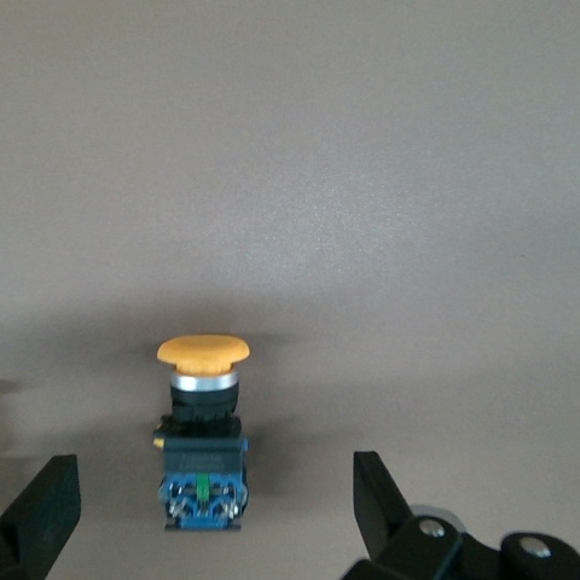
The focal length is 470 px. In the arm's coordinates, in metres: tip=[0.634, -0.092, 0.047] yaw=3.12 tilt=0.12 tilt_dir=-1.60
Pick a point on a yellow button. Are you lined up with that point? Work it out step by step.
Yellow button: pixel (204, 434)
Where the gripper would land: (220, 434)
Error right in the image: about -0.007 m
Error up in the image: about -0.001 m
Image right, in the arm's axes = (cos(yaw), sin(yaw)) = (cos(3.12), sin(3.12)) = (-1.000, 0.022)
Image up, in the arm's axes = (-sin(yaw), cos(yaw)) = (-0.022, -1.000)
Move = error right * image right + error up * image up = -0.007 * (-1.000, 0.022) + (-0.001) * (-0.022, -1.000) = (0.007, 0.001) m
New position = tip + move = (0.634, -0.092) + (0.007, 0.001) = (0.641, -0.091) m
Distance to move = sqrt(0.007^2 + 0.001^2) = 0.007 m
Lined up (within 0.02 m)? 0.007 < 0.02, so yes
